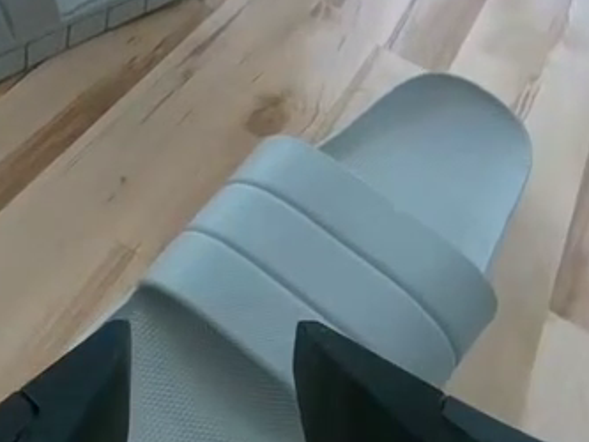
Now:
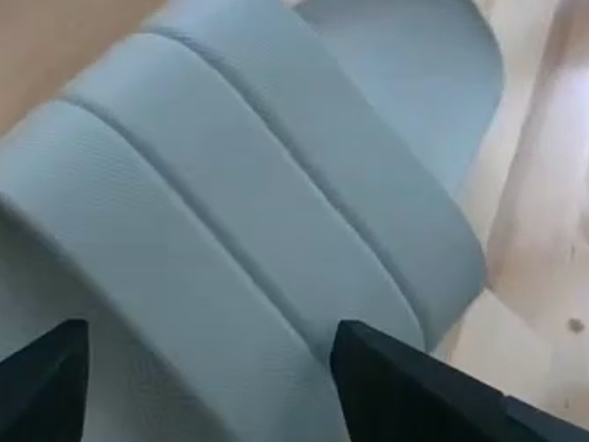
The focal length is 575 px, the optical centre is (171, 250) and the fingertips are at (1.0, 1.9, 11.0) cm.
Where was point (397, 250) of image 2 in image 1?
[425, 291]
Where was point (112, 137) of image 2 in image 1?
[223, 247]
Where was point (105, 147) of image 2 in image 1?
[217, 251]
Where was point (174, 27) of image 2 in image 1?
[249, 178]
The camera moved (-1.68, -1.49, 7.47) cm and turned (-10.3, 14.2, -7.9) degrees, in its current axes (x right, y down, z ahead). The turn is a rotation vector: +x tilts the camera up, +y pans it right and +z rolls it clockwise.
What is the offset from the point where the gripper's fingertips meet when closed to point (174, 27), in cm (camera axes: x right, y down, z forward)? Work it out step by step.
Match in image 1: (249, 178)
Lens distortion: small
Corrected for the turn = (249, 178) rotated by (10.3, -14.2, 7.9) degrees = (123, 72)
Disparity in x = 123 - 174 = -51 px
Pixels from centre = 123 - 171 = -48 px
Depth = (focal length * move right - pixels from centre * move ahead) / disparity = (575 * (-1.68) - (-48) * 7.47) / (-51) = (-966 - (-358.56)) / (-51) = -607.44 / (-51) = 11.9 cm
Right of the camera = (x - centre x) * depth / focal length = (174 - 171) * 11.9 / 575 = 0.1 cm
Down from the camera = (y - centre y) * depth / focal length = (27 - 250) * 11.9 / 575 = -4.6 cm
Offset = (right, down, depth) - fingertips = (0.1, -4.6, 11.9) - (1.0, 1.9, 11.0) = (-0.9, -6.5, 0.9) cm
Would the fingertips close on that exact spot? no
